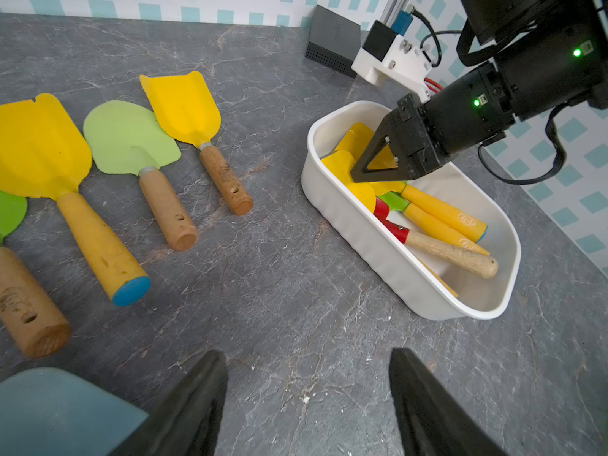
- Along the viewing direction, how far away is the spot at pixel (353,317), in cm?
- Around 25.1 centimeters
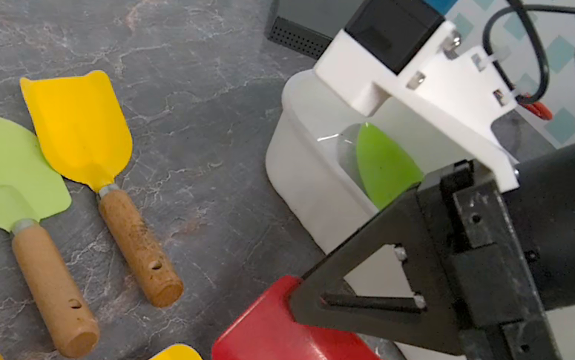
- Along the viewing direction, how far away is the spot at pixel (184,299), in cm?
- Around 30.2 centimeters
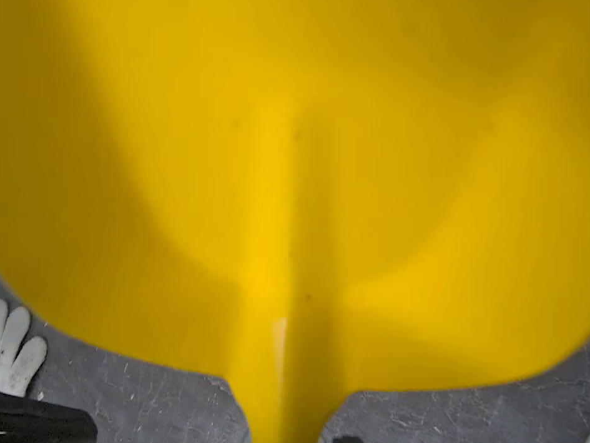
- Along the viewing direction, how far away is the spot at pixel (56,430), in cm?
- Around 16.1 centimeters
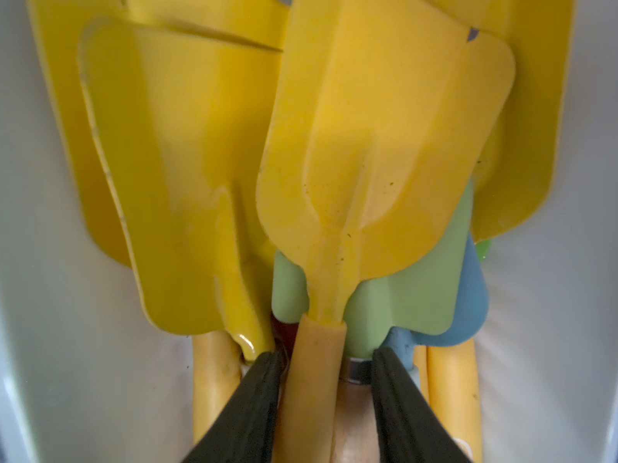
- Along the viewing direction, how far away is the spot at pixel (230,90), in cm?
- Around 7.7 centimeters
